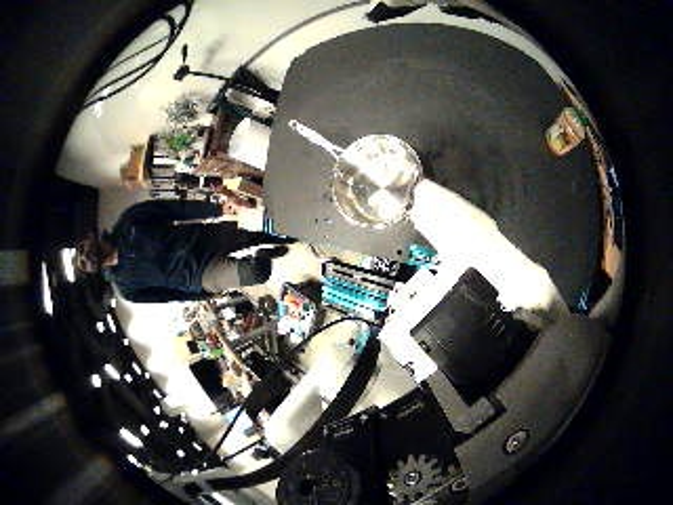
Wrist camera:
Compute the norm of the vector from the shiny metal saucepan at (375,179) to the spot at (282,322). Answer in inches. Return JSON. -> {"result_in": 54.7}
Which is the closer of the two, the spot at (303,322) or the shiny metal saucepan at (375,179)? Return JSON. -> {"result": "shiny metal saucepan at (375,179)"}
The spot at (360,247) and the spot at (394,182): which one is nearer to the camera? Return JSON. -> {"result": "spot at (394,182)"}
